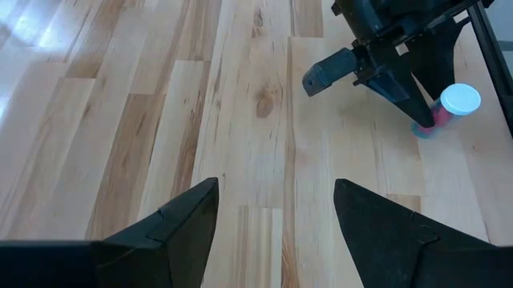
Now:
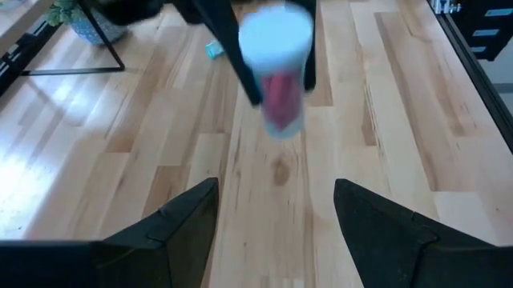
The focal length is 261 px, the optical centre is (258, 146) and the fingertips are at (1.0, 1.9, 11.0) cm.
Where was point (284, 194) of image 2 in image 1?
[267, 127]
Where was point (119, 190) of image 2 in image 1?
[86, 117]
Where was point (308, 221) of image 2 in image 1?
[290, 154]
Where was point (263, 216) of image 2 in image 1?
[243, 148]
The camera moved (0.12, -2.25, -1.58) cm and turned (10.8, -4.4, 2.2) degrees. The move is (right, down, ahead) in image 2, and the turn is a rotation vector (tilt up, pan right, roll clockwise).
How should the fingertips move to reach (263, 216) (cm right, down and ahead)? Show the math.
Match in image 1: (243, 148)
Lens distortion: small
Corrected for the turn = (243, 148) rotated by (-10.8, 4.4, -2.2) degrees = (264, 198)
Disparity in y = 198 - 216 = -18 px
Pixels from centre = 198 - 146 = 52 px
Depth = (focal length * move down - pixels from centre * move ahead) / disparity = (261 * (-2.25) - 52 * (-1.58)) / (-18) = (-587.25 - (-82.16)) / (-18) = -505.09 / (-18) = 28.1 cm
Right of the camera = (x - centre x) * depth / focal length = (263 - 258) * 28.1 / 261 = 0.5 cm
Down from the camera = (y - centre y) * depth / focal length = (216 - 146) * 28.1 / 261 = 7.5 cm
From the fingertips = (right, down, depth) - fingertips = (0.5, 7.5, 28.1) - (1.0, 1.9, 11.0) = (-0.5, 5.6, 17.1) cm
If I closed now, would that point be between the fingertips? no
